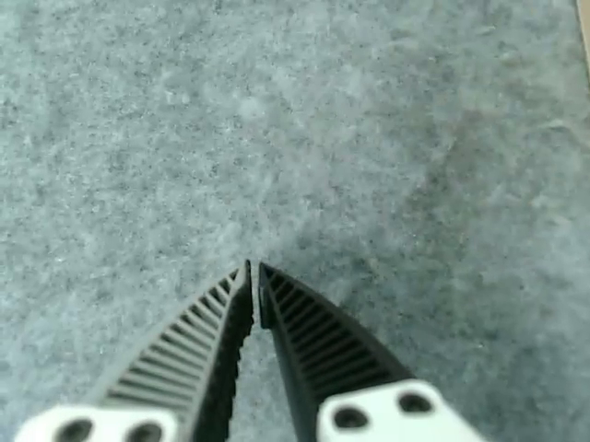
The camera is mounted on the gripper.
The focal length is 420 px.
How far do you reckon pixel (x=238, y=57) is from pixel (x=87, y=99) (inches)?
2.5 in

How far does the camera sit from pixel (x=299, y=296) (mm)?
114 mm

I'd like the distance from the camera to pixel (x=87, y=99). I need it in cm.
17.2 cm

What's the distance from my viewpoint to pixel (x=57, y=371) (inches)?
5.8 in

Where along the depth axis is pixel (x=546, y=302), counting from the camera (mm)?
145 mm

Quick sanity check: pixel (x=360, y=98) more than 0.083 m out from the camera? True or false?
True

